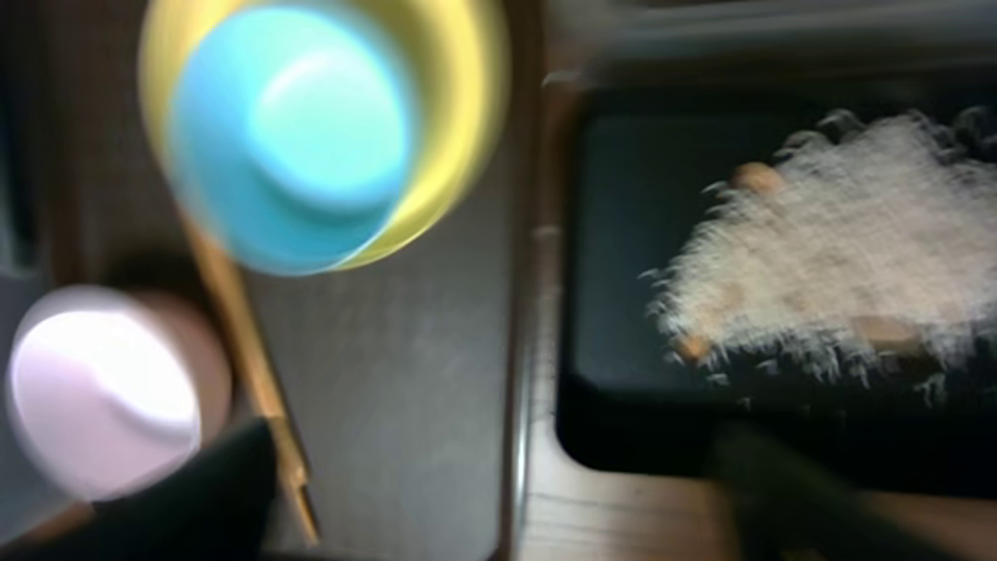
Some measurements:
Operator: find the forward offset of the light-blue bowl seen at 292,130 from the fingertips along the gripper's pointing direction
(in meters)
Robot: 0.214 meters
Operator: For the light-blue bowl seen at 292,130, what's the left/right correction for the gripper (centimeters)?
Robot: Left 11.3 centimeters
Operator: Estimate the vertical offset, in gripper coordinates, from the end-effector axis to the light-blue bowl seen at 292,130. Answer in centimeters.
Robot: Up 3.0 centimeters
